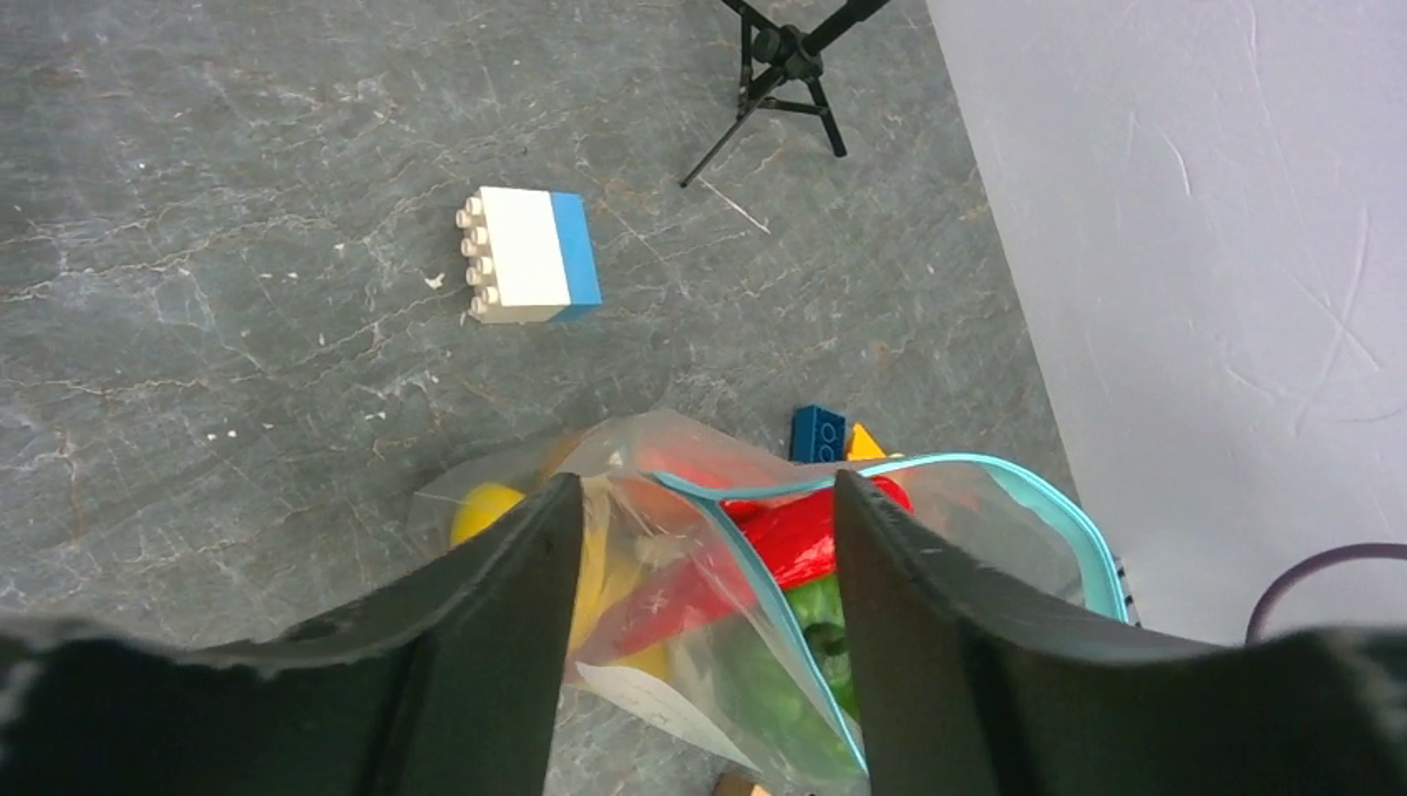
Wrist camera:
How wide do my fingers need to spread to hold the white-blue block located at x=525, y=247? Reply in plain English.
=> Measured across, the white-blue block located at x=525, y=247 comes to 6.4 centimetres.
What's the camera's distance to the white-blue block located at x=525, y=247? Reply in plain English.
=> The distance from the camera to the white-blue block located at x=525, y=247 comes out to 37.1 centimetres.
